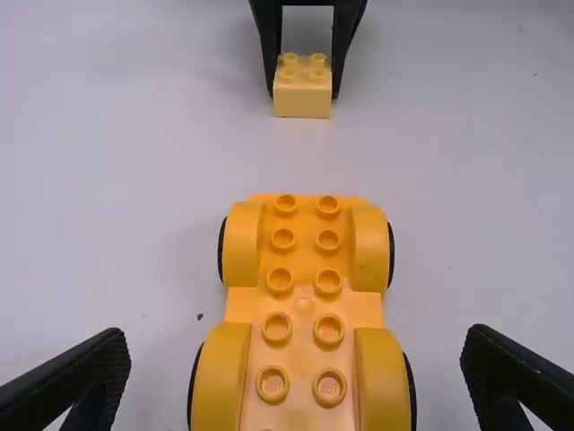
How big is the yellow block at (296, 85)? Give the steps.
Actual span ≈ 3.1 cm
Edge pixels: (273, 85), (331, 85)
Span in pixels = 331 − 273 = 58 px
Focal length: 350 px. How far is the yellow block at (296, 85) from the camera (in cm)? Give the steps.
Depth = focal length × actual span / span in pixels = 350 × 3.1 / 58 = 18.7 cm
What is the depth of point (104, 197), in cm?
16.7
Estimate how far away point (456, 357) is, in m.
0.124
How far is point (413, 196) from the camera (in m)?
0.168
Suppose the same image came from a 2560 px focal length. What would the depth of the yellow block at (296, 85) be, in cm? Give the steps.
Depth = focal length × actual span / span in pixels = 2560 × 3.1 / 58 = 136.8 cm
